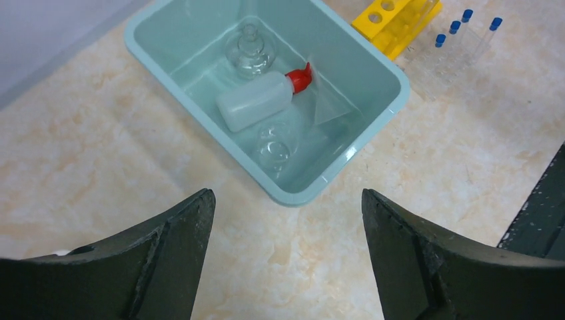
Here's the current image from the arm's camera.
- Suppose the teal bin at <179, 31> gets flicked horizontally so it leaves the picture as soon as possible. Does it go right or left? Answer in JSON.
- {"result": "left"}
- If a tool sits on the right side of the white bottle at <252, 103> in the camera's view and pushes it sideways, will the white bottle at <252, 103> move away from the gripper? Answer in JSON.
- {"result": "yes"}
